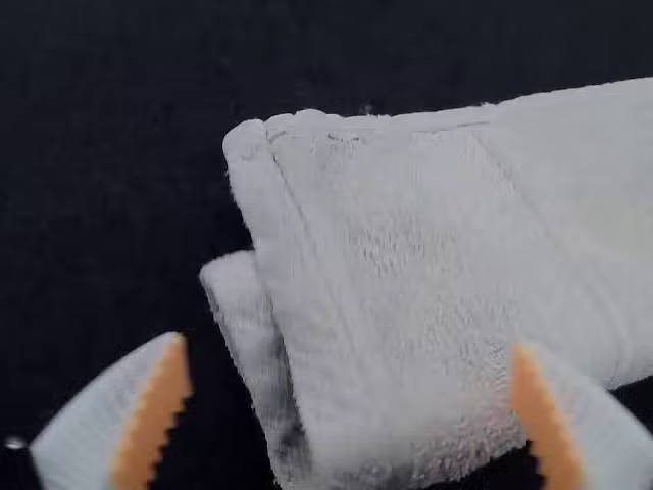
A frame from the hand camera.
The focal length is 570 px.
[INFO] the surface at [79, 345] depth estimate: 152 millimetres
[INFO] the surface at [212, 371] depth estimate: 154 millimetres
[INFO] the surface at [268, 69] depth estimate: 194 millimetres
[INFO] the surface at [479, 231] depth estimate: 142 millimetres
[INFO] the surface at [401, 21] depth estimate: 208 millimetres
